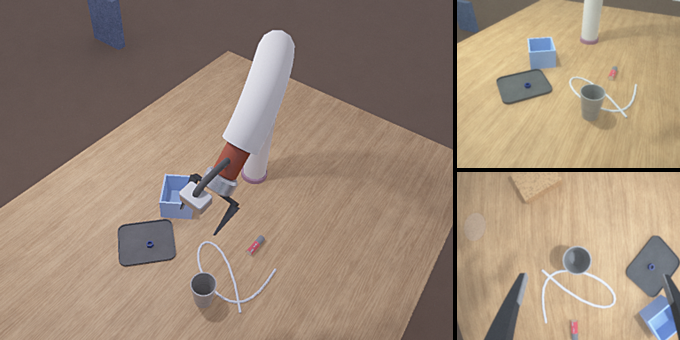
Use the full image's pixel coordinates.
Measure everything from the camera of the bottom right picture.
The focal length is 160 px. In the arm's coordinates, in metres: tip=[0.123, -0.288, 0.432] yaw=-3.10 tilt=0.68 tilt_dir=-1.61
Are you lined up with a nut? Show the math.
Nut: pixel (649, 266)
Spot straight below the gripper: (577, 250)
Gap right in the image: about 0.219 m
Gap up in the image: about -0.044 m
Image right, in the arm's axes = (cos(yaw), sin(yaw)) = (cos(-3.10), sin(-3.10)) = (-0.999, -0.042)
Image up, in the arm's axes = (-sin(yaw), cos(yaw)) = (0.042, -0.999)
Move = gap right * image right + gap up * image up = 0.219 * (-0.999, -0.042) + (-0.044) * (0.042, -0.999) = (-0.221, 0.035) m
Target = tip + move = (0.123, -0.288) + (-0.221, 0.035) = (-0.098, -0.253) m
Distance to move = sqrt((-0.221)^2 + 0.035^2) = 0.224 m
Lined up (within 0.02 m)? 0.224 >= 0.02, so no
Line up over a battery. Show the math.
Battery: pixel (574, 330)
Spot straight below the gripper: (577, 250)
Gap right in the image: about -0.009 m
Gap up in the image: about -0.242 m
Image right, in the arm's axes = (cos(yaw), sin(yaw)) = (cos(-3.10), sin(-3.10)) = (-0.999, -0.042)
Image up, in the arm's axes = (-sin(yaw), cos(yaw)) = (0.042, -0.999)
Move = gap right * image right + gap up * image up = -0.009 * (-0.999, -0.042) + (-0.242) * (0.042, -0.999) = (-0.001, 0.242) m
Target = tip + move = (0.123, -0.288) + (-0.001, 0.242) = (0.122, -0.046) m
Distance to move = sqrt((-0.001)^2 + 0.242^2) = 0.242 m
Already lined up (within 0.02 m)? 0.242 >= 0.02, so no
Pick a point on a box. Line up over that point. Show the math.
Box: pixel (536, 178)
Spot straight below the gripper: (577, 250)
Gap right in the image: about -0.118 m
Gap up in the image: about 0.201 m
Image right, in the arm's axes = (cos(yaw), sin(yaw)) = (cos(-3.10), sin(-3.10)) = (-0.999, -0.042)
Image up, in the arm's axes = (-sin(yaw), cos(yaw)) = (0.042, -0.999)
Move = gap right * image right + gap up * image up = -0.118 * (-0.999, -0.042) + 0.201 * (0.042, -0.999) = (0.126, -0.196) m
Target = tip + move = (0.123, -0.288) + (0.126, -0.196) = (0.249, -0.484) m
Distance to move = sqrt(0.126^2 + (-0.196)^2) = 0.233 m
Already lined up (within 0.02 m)? 0.233 >= 0.02, so no
